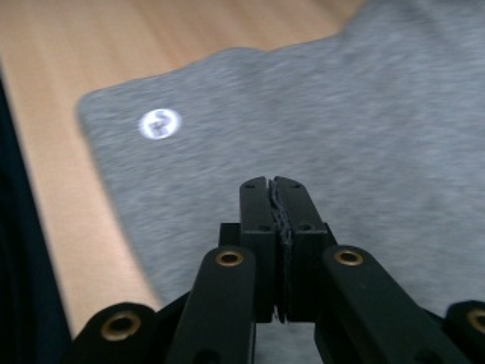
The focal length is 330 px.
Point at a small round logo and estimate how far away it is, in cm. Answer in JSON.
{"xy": [158, 123], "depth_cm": 15.5}
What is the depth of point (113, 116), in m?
0.158
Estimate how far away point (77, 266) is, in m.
0.127
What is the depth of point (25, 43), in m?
0.183
